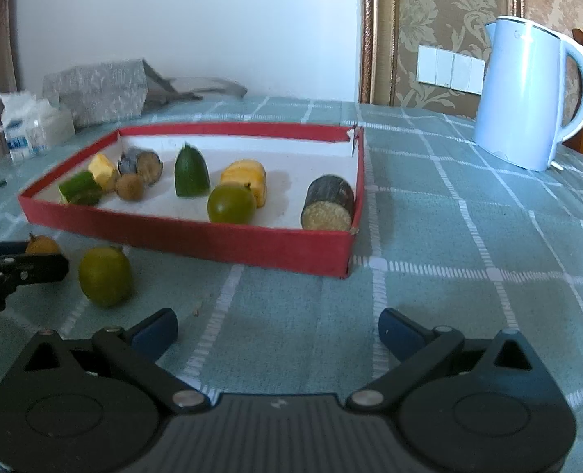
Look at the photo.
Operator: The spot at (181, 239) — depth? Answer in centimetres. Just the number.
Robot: 18.8
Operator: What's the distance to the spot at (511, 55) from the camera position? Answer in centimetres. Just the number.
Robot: 30.7
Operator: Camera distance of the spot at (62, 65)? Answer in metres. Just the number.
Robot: 0.707
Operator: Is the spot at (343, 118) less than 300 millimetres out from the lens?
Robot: no
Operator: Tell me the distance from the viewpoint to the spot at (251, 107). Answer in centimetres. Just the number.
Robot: 52.3
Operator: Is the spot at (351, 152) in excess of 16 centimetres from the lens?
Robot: yes
